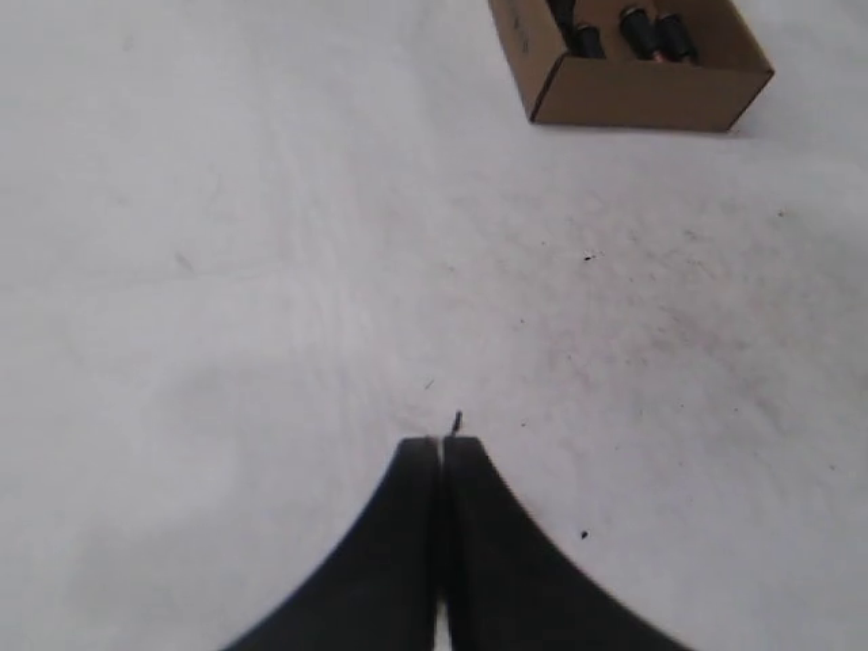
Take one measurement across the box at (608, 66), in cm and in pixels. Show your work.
True size ~ 16.2 cm
Edge pixels: (509, 66), (771, 66)
Size in pixels = 771 - 509 = 262 px
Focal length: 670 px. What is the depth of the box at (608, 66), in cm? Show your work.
Depth = focal length * true size / size in pixels = 670 * 16.2 / 262 = 41.4 cm
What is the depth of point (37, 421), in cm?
24.6
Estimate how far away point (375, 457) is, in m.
0.269
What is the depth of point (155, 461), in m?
0.248
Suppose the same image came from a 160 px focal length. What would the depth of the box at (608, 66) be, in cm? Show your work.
Depth = focal length * true size / size in pixels = 160 * 16.2 / 262 = 9.9 cm
